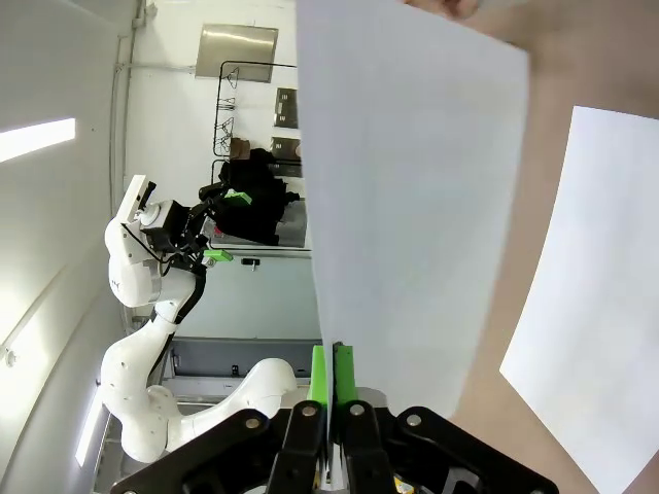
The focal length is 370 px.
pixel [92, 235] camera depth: 3.09 m
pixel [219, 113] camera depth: 3.64 m
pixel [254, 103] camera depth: 3.67 m
